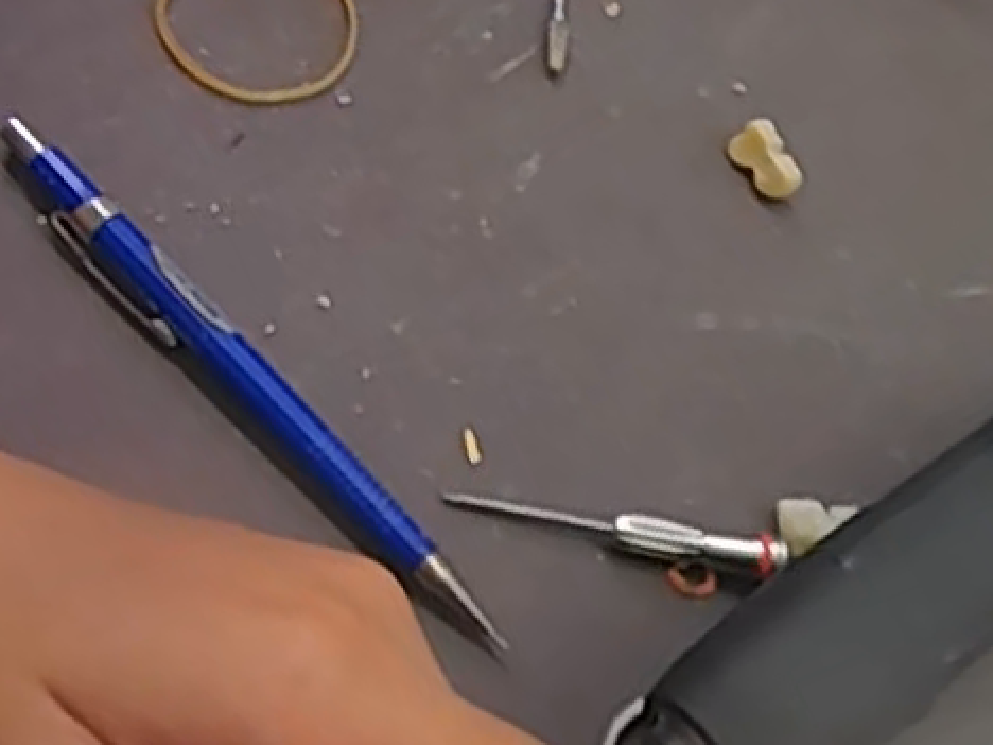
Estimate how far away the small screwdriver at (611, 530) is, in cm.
23.8
